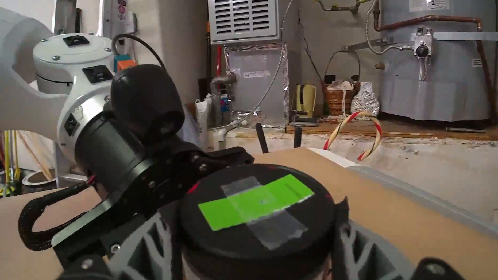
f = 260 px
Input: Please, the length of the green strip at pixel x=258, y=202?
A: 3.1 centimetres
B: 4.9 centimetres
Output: B
